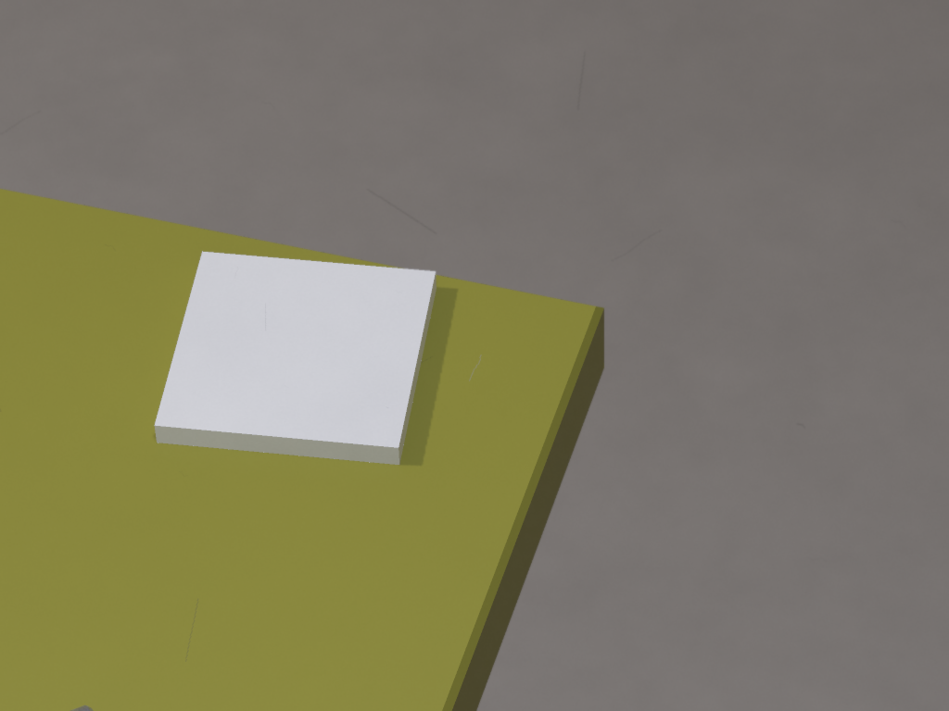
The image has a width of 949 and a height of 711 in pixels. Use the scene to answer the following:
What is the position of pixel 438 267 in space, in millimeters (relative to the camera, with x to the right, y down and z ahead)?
(-20, -49, 1929)

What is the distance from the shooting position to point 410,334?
1007mm

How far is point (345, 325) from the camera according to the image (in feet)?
3.314

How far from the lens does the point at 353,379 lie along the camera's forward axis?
39.20 inches

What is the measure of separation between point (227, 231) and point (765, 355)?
309mm

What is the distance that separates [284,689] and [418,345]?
0.402 feet

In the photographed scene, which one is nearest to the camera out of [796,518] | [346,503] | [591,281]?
[346,503]

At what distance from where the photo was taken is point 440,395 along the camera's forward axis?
1.000 metres

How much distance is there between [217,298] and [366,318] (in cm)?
4.4

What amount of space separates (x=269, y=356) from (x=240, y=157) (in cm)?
99.9

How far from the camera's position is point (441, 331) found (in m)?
1.017

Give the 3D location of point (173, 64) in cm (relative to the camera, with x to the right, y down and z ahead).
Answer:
(-17.5, -17.0, 204.7)

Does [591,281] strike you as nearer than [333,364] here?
No

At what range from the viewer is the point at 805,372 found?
1.869m

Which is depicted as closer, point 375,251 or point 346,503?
point 346,503

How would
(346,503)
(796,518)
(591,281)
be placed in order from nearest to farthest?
(346,503)
(796,518)
(591,281)

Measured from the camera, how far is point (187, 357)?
100.3 centimetres

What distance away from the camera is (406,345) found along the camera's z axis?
1004 mm

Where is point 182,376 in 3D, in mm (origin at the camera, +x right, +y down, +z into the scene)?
(-83, 6, 998)

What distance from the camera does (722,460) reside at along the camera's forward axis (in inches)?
71.95

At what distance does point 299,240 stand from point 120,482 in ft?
3.183

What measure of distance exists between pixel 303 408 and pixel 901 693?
79.1 cm
